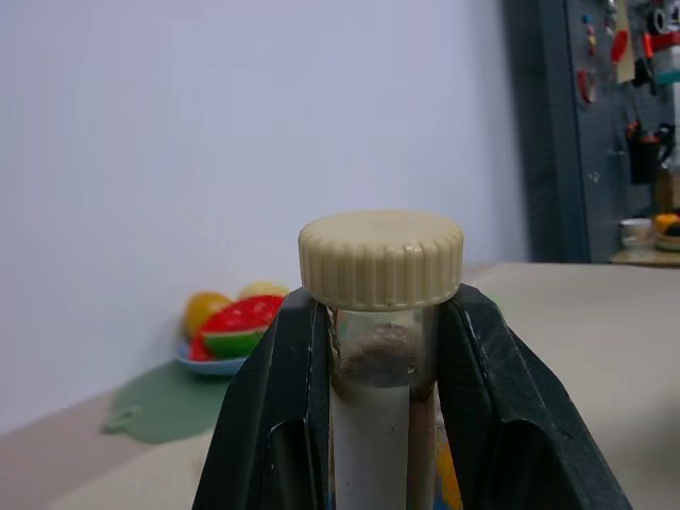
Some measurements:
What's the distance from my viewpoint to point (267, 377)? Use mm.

That's 66 mm.

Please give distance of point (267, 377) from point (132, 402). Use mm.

Around 485 mm.

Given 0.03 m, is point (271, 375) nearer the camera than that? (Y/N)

N

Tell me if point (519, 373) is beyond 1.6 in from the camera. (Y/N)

Y

